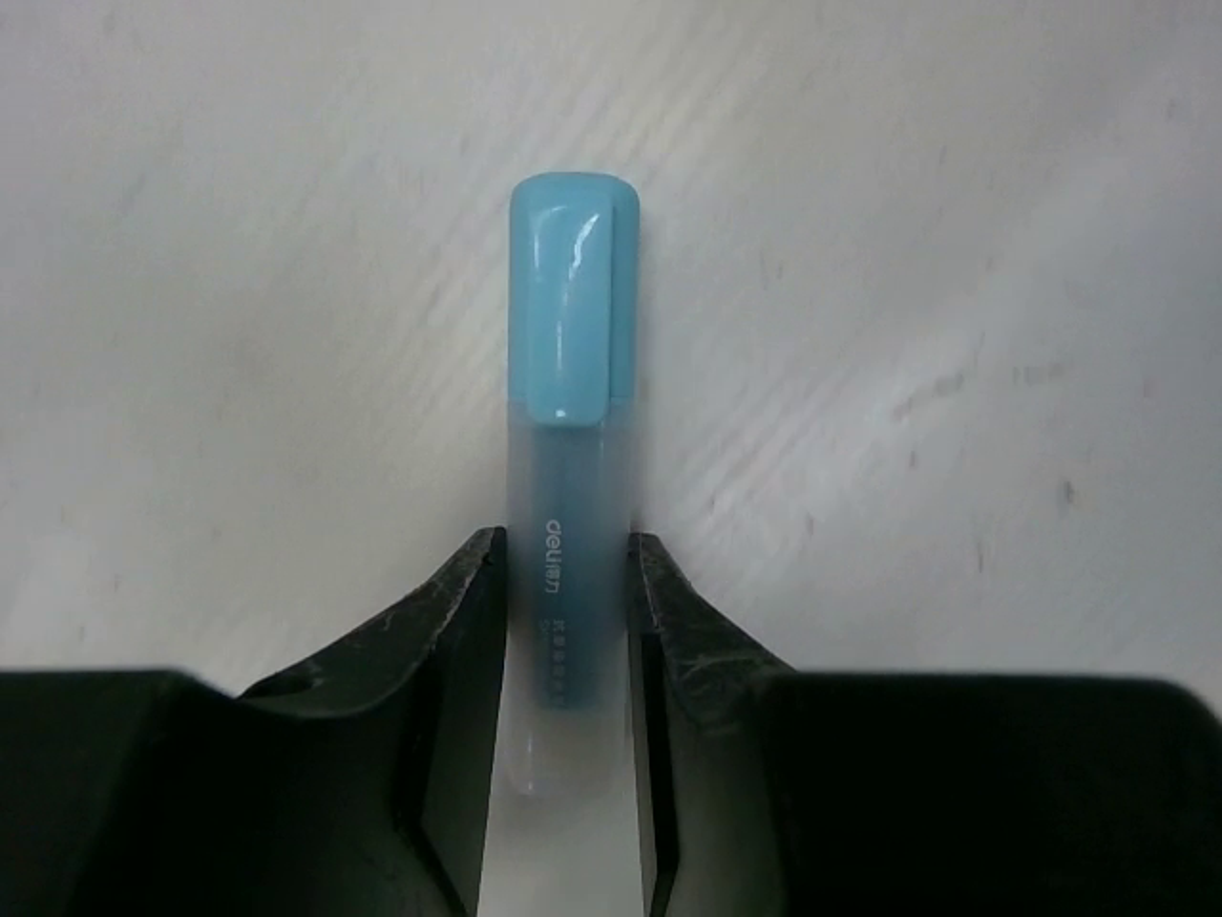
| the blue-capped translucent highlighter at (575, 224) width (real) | 0.9 in |
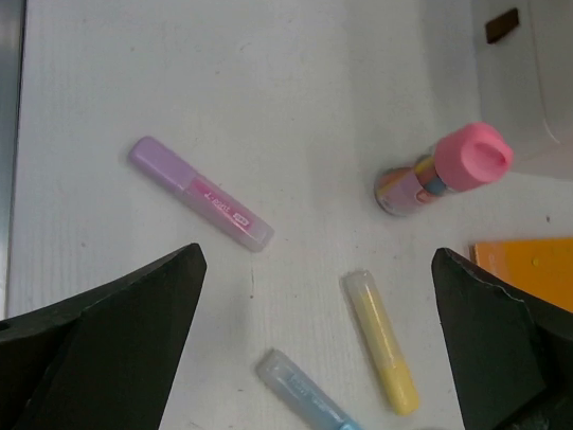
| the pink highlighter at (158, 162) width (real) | 1.0 in |
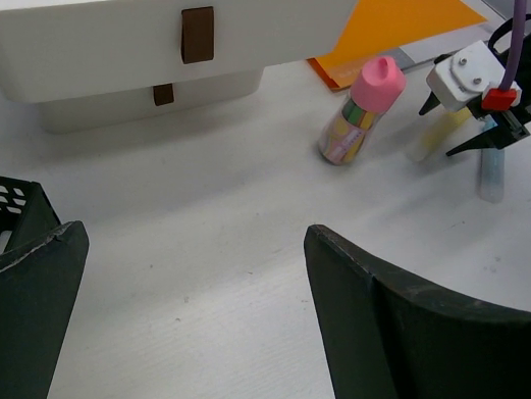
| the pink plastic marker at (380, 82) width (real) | 1.5 in |
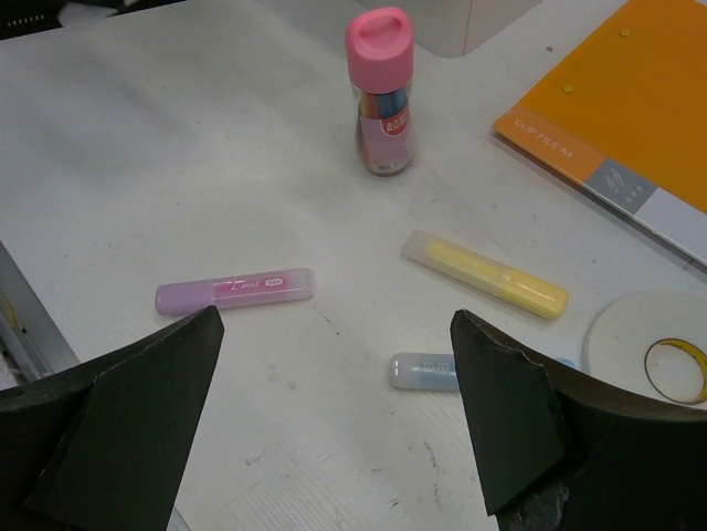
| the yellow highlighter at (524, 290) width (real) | 0.8 in |
